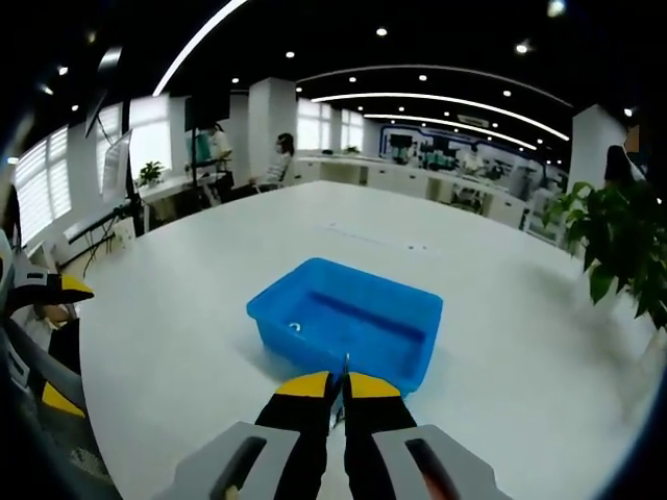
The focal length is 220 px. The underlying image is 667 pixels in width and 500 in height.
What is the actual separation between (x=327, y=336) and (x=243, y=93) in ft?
17.65

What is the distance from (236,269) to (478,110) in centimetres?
569.5

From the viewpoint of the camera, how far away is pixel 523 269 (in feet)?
1.27

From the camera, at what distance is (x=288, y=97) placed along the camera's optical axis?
329.3 cm

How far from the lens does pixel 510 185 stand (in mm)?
2146

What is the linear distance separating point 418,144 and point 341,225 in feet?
17.93

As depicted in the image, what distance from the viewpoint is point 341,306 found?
0.27 metres

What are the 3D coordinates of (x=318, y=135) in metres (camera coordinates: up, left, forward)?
(3.409, 0.465, 5.037)

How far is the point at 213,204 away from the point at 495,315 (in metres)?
2.47

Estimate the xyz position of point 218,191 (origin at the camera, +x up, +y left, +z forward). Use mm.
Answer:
(849, 1332, 2137)

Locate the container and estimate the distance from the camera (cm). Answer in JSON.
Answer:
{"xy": [349, 318], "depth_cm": 25.8}

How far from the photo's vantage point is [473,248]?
46.7cm

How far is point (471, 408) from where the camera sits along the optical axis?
0.15m

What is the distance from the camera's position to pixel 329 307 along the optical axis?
27.2 centimetres

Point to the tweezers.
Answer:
[343,377]

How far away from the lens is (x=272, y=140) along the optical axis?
3528mm

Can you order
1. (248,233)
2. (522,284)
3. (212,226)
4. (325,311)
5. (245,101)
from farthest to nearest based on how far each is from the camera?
(245,101)
(212,226)
(248,233)
(522,284)
(325,311)

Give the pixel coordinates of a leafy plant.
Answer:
(615, 240)

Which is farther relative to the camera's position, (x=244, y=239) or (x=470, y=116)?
(x=470, y=116)

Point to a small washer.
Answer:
[294,326]

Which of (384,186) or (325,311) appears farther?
(384,186)
